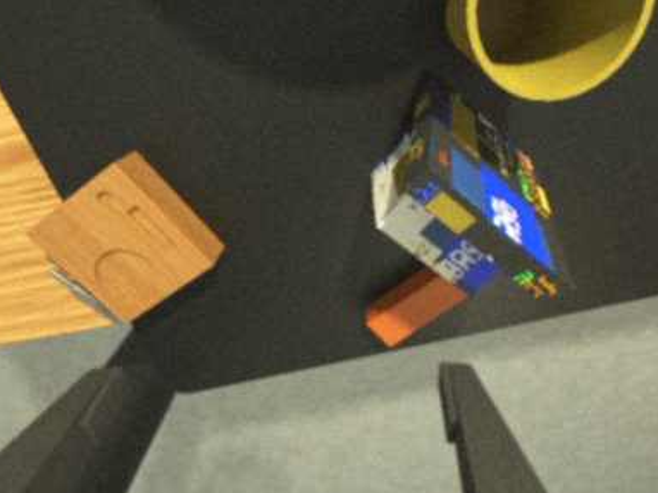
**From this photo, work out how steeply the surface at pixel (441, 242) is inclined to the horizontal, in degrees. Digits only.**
0

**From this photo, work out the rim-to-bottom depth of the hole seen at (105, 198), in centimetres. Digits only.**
0.3

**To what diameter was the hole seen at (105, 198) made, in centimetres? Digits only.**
0.9

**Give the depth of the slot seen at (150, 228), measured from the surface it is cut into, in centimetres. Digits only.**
0.4

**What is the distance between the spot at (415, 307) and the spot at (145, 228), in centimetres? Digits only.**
17.4

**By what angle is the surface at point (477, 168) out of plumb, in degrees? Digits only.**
16

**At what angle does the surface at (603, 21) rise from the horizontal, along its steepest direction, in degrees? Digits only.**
84

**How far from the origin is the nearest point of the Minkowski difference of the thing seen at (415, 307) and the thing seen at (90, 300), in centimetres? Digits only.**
16.8

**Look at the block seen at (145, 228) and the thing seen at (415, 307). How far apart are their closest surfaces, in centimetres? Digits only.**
10.6

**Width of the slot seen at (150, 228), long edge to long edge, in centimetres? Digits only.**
0.9

